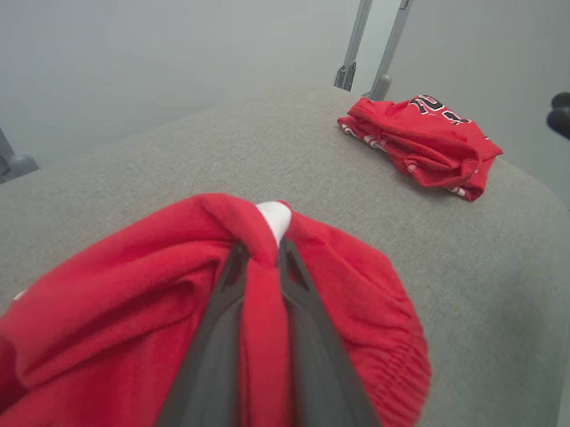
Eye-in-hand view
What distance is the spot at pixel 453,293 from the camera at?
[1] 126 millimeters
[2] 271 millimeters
2
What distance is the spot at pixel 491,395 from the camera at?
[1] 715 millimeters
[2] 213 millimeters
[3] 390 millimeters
2
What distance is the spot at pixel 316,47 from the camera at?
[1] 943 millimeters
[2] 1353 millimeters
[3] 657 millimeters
1
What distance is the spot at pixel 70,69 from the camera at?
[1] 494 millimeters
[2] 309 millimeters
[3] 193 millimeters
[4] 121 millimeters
1
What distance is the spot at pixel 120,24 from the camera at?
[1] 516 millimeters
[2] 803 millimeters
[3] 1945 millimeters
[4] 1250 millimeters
1
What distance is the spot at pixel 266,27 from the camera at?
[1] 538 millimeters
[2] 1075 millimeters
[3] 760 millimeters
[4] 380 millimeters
3
